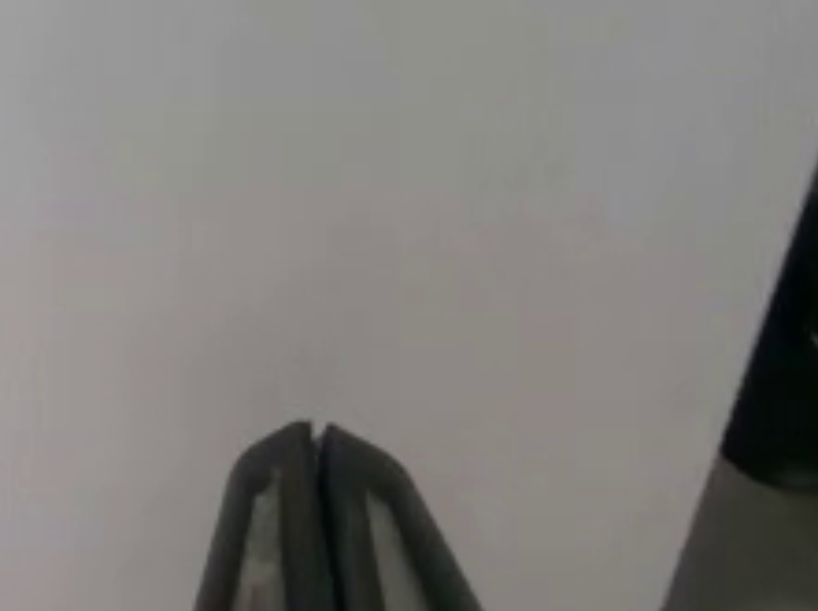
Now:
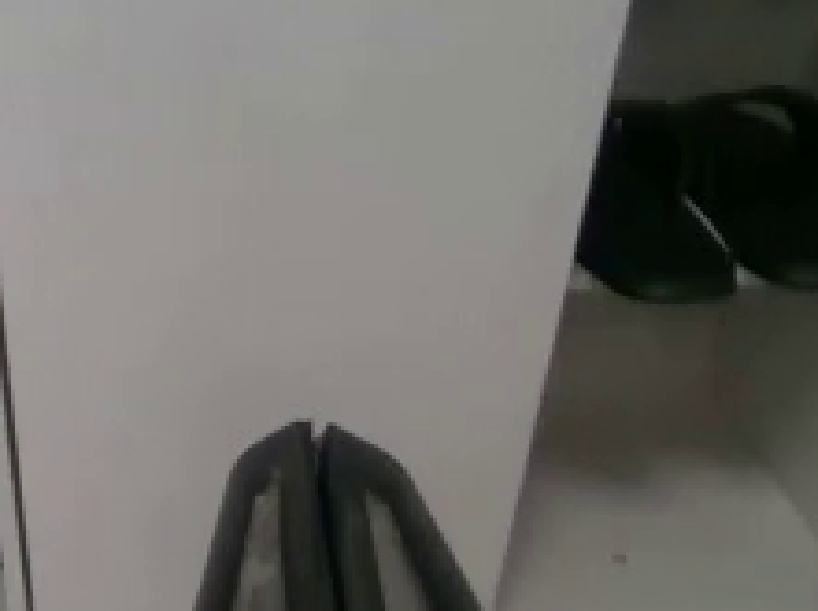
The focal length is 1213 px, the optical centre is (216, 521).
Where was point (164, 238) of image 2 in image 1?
[188, 452]
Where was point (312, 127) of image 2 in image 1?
[388, 316]
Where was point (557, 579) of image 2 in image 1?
out of view
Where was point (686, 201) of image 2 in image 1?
out of view
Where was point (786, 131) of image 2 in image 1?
out of view
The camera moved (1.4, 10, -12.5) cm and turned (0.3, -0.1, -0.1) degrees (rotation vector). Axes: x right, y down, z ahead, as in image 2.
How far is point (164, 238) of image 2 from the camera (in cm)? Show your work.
Match in image 1: (188, 452)
Lens distortion: small
Corrected for the turn = (188, 452) rotated by (-0.3, 0.1, 0.1) degrees = (190, 458)
Disparity in y = 458 - 238 = 220 px
Pixels from centre = 458 - 521 = -63 px
Depth = (focal length × move down - pixels from centre × move ahead) / disparity = (1213 × 10 - (-63) × (-12.5)) / 220 = (12130 - 787.5) / 220 = 11342.5 / 220 = 51.6 cm
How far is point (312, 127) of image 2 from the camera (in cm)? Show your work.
Match in image 1: (388, 316)
Lens distortion: small
Corrected for the turn = (388, 316) rotated by (-0.3, 0.1, 0.1) degrees = (390, 323)
Disparity in y = 323 - 127 = 196 px
Pixels from centre = 323 - 521 = -198 px
Depth = (focal length × move down - pixels from centre × move ahead) / disparity = (1213 × 10 - (-198) × (-12.5)) / 196 = (12130 - 2475) / 196 = 9655 / 196 = 49.3 cm
